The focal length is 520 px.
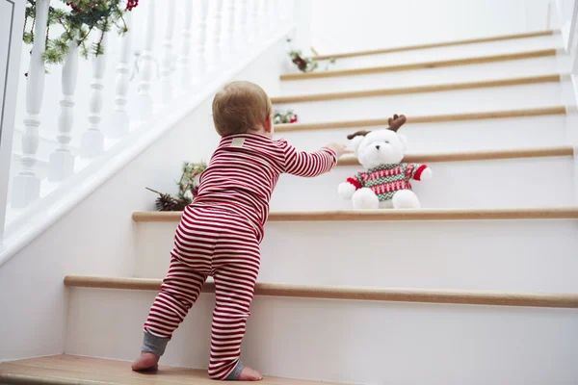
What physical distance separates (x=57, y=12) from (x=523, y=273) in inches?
53.9

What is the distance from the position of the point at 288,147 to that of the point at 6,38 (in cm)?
72

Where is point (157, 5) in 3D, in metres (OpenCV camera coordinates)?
(-0.82, -1.17, 3.28)

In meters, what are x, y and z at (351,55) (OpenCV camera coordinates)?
(0.37, -0.81, 3.08)

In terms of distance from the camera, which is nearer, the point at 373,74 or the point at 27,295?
the point at 27,295

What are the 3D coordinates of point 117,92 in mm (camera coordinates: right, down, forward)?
(-570, -331, 1735)

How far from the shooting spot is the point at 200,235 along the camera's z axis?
1156 millimetres

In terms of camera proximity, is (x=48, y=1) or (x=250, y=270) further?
(x=48, y=1)

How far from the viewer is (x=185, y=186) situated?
179 cm

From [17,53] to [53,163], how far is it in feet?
1.04

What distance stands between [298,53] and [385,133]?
4.77 feet

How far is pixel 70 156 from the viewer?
147 cm

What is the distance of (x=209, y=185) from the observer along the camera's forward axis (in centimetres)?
127

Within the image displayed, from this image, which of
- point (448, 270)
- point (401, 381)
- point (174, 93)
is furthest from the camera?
point (174, 93)

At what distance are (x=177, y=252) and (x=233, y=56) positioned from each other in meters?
1.49

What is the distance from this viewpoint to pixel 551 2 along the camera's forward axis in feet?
10.6

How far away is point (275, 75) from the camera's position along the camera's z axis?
113 inches

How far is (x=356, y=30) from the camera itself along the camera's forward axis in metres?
4.37

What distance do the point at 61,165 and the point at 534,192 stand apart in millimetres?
1375

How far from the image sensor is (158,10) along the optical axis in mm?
3330

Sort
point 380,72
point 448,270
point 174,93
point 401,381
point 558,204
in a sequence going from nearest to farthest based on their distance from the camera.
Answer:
point 401,381
point 448,270
point 558,204
point 174,93
point 380,72

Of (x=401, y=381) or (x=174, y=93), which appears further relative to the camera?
(x=174, y=93)

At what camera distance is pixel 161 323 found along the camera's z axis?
1155 millimetres
